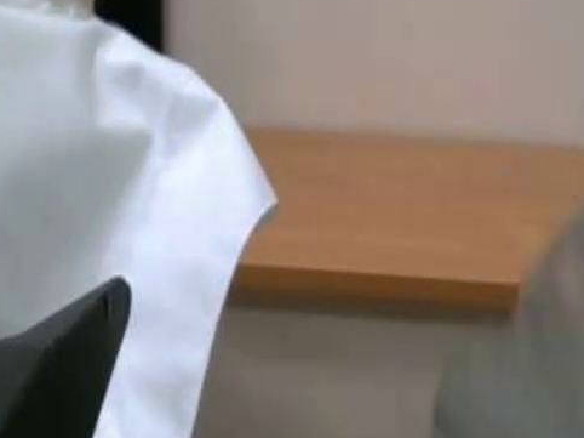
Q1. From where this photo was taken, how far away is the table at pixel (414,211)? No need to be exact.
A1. 476 millimetres.

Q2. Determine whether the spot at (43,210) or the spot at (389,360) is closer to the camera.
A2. The spot at (43,210) is closer to the camera.

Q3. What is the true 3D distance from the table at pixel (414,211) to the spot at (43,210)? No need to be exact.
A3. Roughly 361 millimetres.

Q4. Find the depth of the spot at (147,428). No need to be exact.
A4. 139 millimetres or so.

